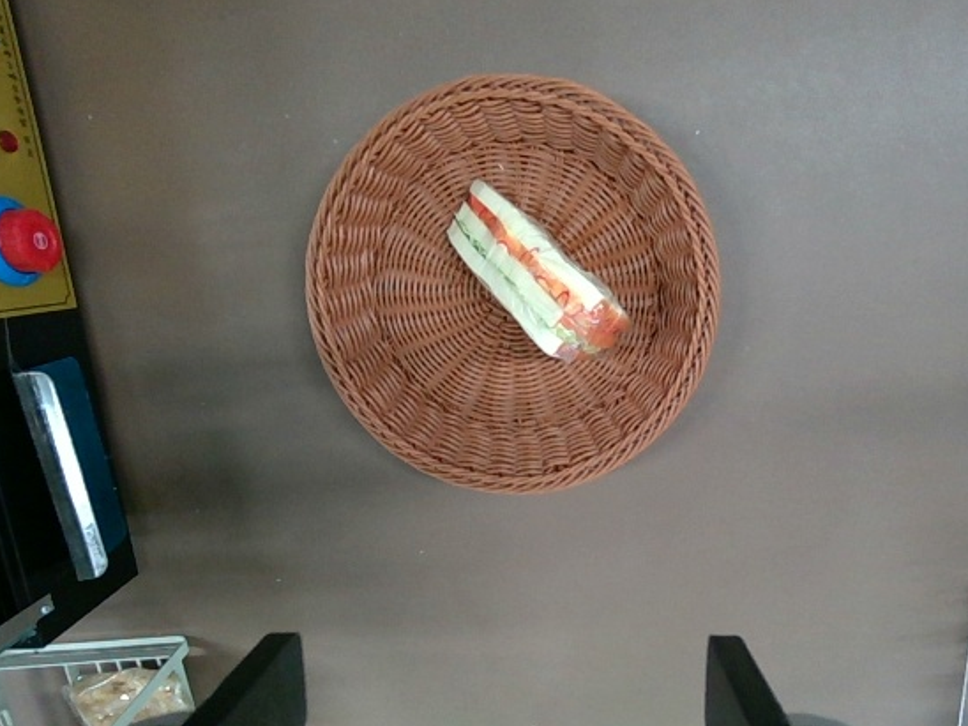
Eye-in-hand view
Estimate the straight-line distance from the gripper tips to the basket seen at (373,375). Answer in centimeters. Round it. Distance is 40 cm.
